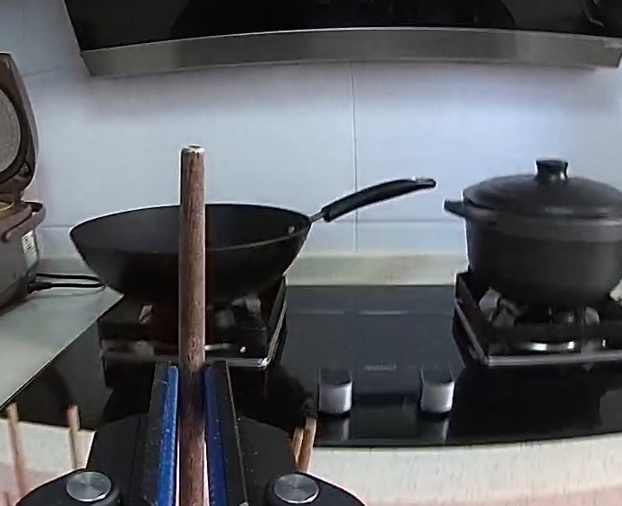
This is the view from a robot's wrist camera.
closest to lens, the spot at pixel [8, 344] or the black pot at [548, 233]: black pot at [548, 233]
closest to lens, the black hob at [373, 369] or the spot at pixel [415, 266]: black hob at [373, 369]
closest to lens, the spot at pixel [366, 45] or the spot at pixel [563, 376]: spot at pixel [563, 376]
